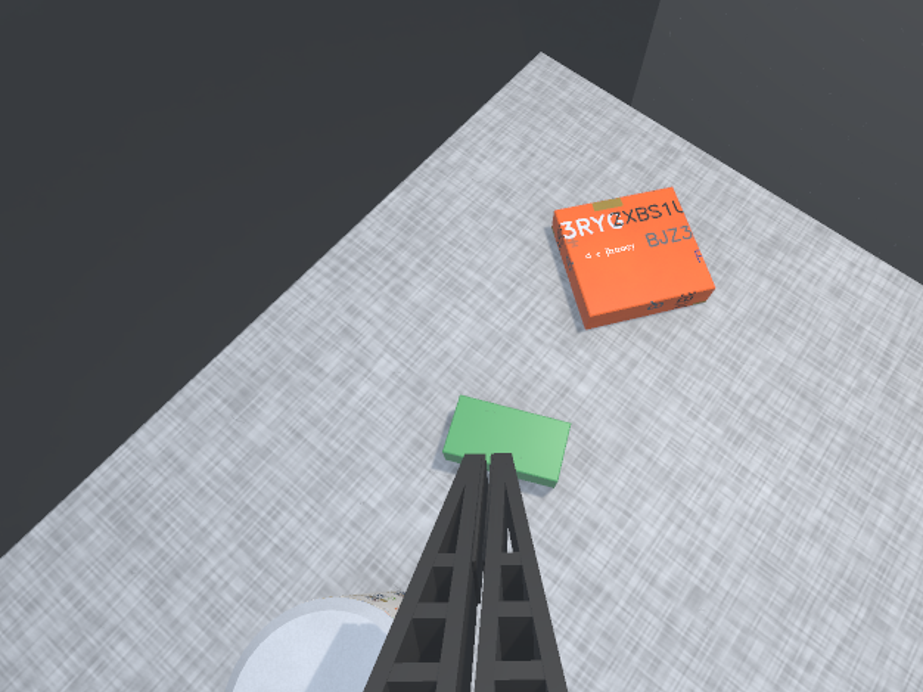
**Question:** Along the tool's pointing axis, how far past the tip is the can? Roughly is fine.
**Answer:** 2 cm

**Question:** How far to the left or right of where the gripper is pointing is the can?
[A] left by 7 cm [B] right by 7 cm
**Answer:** [A]

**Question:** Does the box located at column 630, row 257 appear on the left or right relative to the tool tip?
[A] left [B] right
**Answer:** [B]

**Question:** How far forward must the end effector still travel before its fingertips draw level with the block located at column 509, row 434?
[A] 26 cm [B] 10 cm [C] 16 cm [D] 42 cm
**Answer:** [C]

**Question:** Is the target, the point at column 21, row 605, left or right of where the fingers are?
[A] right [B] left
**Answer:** [B]

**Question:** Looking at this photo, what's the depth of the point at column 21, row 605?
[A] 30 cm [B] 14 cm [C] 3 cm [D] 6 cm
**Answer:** [A]

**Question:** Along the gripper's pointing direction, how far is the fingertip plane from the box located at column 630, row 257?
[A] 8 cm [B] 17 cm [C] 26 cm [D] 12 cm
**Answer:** [C]

